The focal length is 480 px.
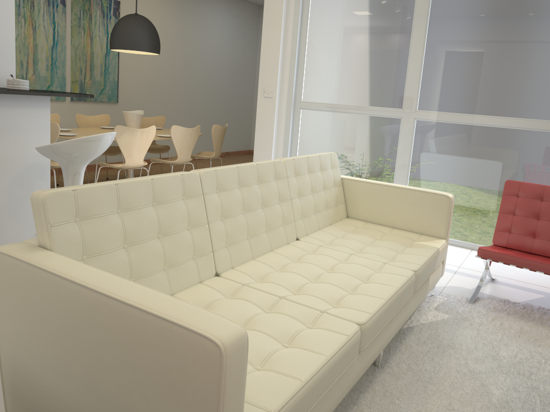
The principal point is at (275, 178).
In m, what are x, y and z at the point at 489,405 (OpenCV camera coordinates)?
(0.96, 1.02, 2.12)

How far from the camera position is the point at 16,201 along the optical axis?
2.95 m

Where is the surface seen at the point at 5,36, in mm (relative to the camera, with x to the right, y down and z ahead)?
(-1902, -996, 3351)

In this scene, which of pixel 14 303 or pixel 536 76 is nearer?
pixel 14 303

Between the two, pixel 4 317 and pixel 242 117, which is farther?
pixel 242 117

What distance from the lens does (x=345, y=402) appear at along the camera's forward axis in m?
2.07

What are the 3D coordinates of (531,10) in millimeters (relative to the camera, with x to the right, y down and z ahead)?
(2219, -1451, 4115)

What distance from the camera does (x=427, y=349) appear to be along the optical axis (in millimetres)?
2581

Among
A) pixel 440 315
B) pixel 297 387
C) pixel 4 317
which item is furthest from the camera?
pixel 440 315

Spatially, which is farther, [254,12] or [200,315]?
[254,12]

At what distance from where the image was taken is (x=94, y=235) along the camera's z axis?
5.56ft

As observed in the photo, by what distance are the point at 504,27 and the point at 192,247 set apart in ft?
11.8

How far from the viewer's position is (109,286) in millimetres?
1300

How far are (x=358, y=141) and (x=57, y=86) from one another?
13.6 feet

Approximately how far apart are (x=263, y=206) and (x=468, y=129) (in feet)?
8.86

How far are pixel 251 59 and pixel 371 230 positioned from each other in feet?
25.0

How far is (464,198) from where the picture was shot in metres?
4.56

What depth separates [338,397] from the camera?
5.75 ft

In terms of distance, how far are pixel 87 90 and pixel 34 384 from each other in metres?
5.99

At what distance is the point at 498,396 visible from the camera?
219 centimetres

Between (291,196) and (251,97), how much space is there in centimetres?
776

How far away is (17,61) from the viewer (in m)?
5.91

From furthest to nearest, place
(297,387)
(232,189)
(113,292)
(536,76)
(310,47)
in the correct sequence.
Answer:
(310,47)
(536,76)
(232,189)
(297,387)
(113,292)
